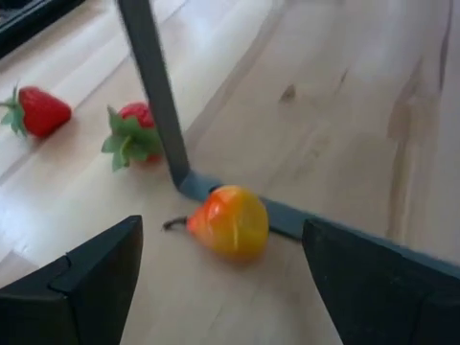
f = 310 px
### Robot, how far forward along the tool axis is the small yellow-orange fruit located at column 228, row 222 from your fingertips? Give it in inches.
0.6 inches

